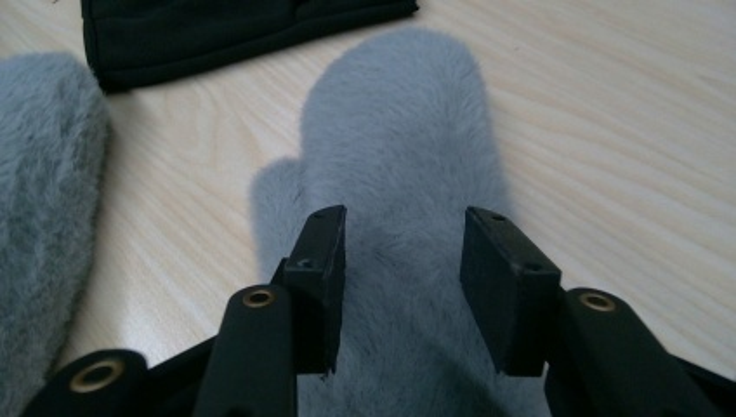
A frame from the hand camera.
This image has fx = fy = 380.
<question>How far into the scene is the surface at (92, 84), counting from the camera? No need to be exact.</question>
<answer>Relative to the camera, the surface at (92, 84) sits at a depth of 169 mm.</answer>
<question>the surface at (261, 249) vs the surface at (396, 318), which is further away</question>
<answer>Between the surface at (261, 249) and the surface at (396, 318), the greater distance from the camera belongs to the surface at (261, 249).</answer>
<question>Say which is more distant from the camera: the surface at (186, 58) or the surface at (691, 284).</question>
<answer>Of the surface at (186, 58) and the surface at (691, 284), the more remote from the camera is the surface at (186, 58).</answer>
